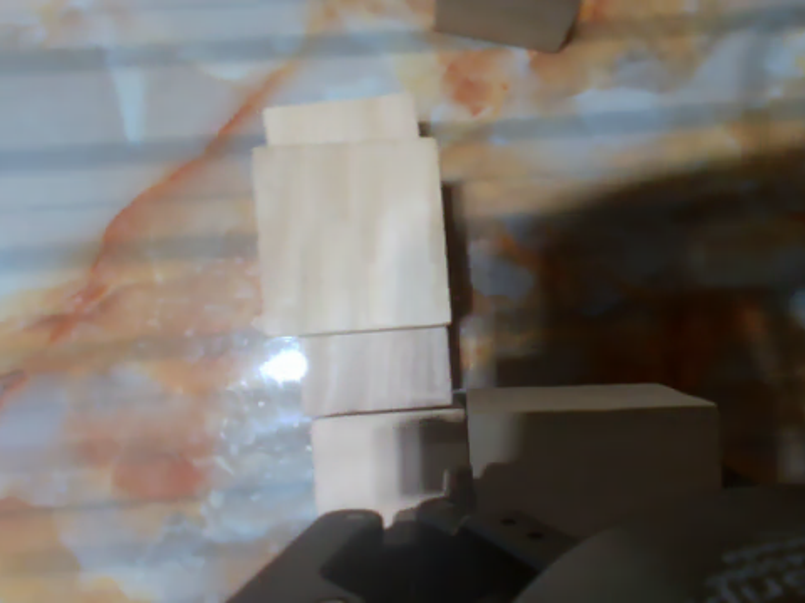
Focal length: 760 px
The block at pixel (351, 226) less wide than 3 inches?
Yes.

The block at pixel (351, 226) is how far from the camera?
About 23.8 centimetres.

